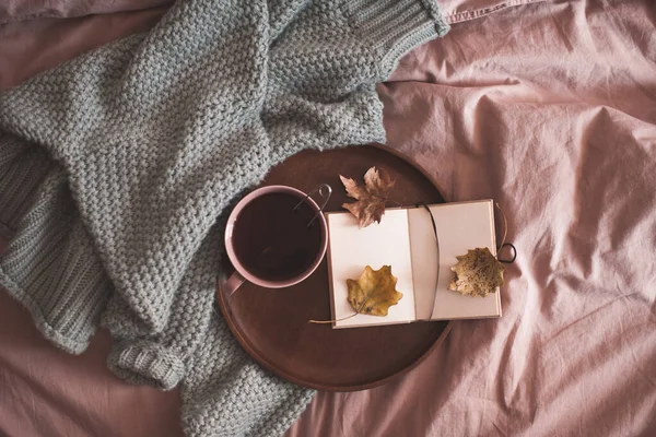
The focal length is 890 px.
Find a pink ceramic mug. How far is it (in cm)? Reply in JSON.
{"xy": [239, 266], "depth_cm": 89.7}
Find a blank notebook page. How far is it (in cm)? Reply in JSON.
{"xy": [456, 244], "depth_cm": 93.7}
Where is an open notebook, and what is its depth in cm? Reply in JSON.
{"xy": [411, 261], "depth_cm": 93.9}
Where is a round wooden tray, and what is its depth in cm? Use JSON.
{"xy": [311, 297], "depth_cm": 92.8}
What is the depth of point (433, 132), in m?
0.972
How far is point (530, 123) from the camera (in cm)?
96.2
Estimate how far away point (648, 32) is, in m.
0.992
